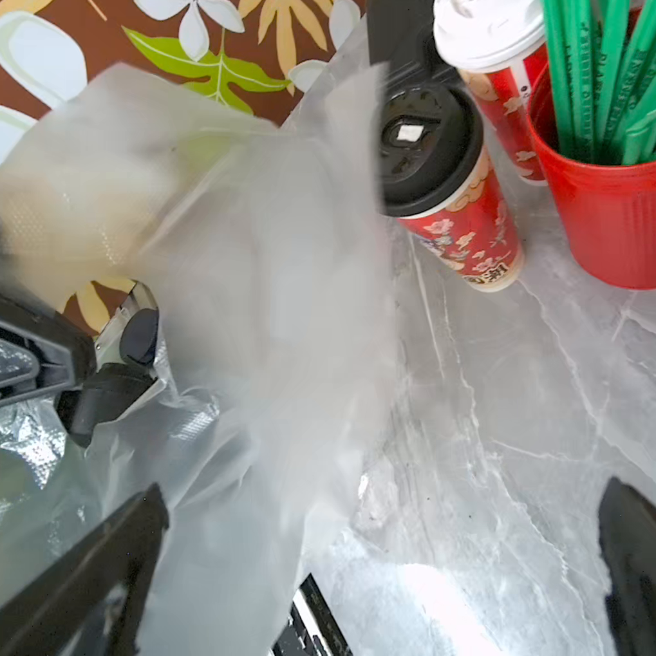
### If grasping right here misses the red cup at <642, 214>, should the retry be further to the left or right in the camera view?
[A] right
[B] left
A

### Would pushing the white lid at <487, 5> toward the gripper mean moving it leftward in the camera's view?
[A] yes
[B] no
A

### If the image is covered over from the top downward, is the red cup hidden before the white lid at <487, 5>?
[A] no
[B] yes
A

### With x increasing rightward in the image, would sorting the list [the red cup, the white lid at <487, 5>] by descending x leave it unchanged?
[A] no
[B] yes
B

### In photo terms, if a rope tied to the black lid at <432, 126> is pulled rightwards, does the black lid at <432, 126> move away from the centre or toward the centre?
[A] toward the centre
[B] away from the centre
B

